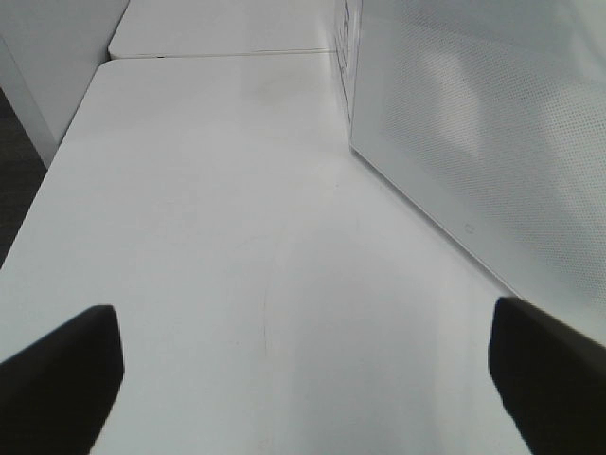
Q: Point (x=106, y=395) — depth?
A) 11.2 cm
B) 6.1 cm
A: A
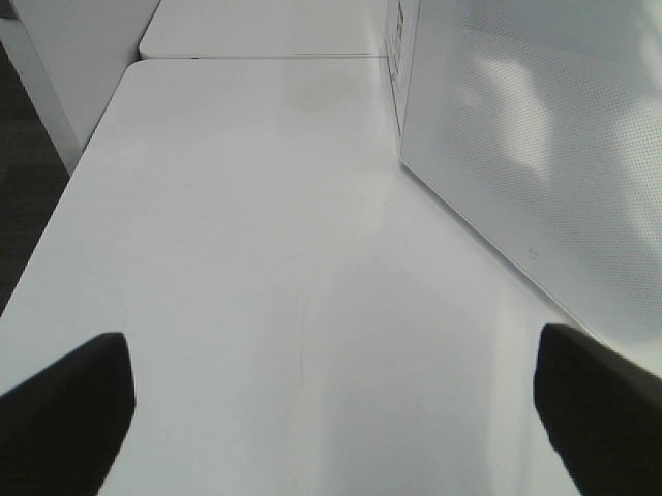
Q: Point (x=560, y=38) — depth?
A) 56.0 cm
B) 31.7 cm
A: B
